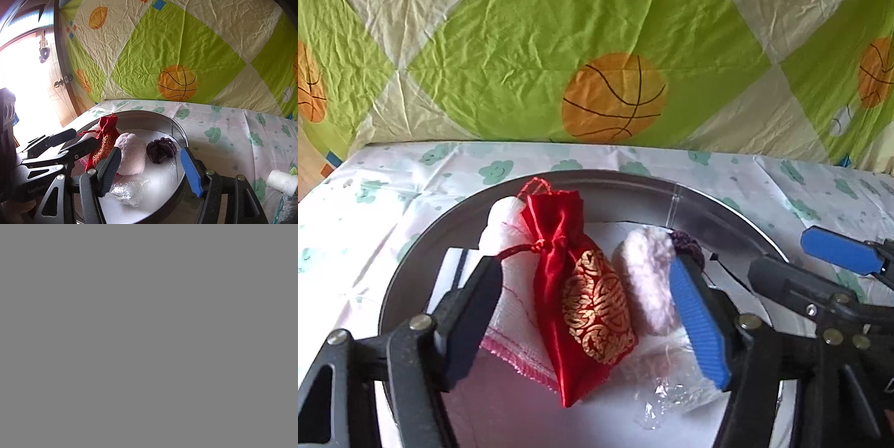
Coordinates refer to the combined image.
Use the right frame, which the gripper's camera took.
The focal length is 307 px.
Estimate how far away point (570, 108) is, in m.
0.420
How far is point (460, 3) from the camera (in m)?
0.327
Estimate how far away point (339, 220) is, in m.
0.284
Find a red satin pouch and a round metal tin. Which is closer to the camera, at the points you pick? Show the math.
Red satin pouch: pixel (579, 291), depth ≈ 15.8 cm
Round metal tin: pixel (644, 186), depth ≈ 27.2 cm
Depths: 15.8 < 27.2
Closer to the camera: red satin pouch
